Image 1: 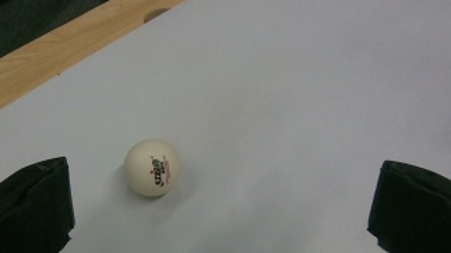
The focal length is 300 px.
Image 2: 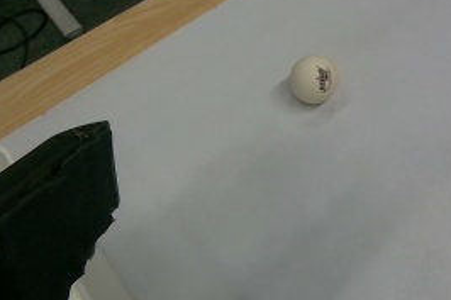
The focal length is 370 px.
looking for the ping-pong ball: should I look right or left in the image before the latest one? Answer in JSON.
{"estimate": "left"}

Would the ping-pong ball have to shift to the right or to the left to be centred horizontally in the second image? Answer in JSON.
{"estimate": "left"}

